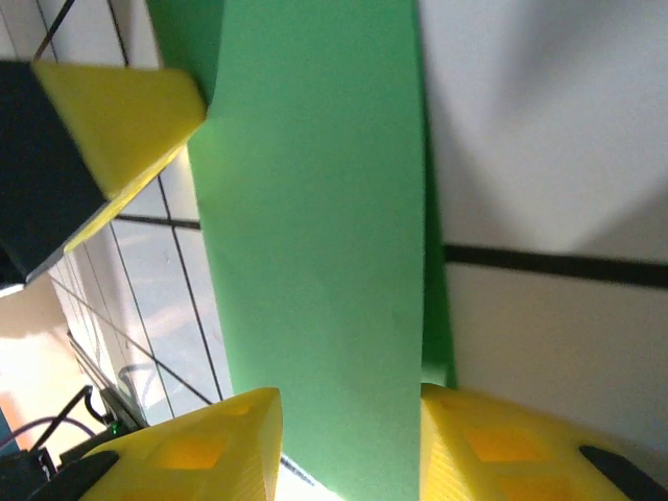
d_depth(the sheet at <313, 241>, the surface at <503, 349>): 3.0 cm
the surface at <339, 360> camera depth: 11.4 cm
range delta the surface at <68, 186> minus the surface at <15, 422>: -52.2 cm
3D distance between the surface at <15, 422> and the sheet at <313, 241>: 75.7 cm
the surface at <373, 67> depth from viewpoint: 7.7 cm
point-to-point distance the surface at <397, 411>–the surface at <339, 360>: 2.1 cm
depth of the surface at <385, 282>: 9.2 cm
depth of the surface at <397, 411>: 10.4 cm
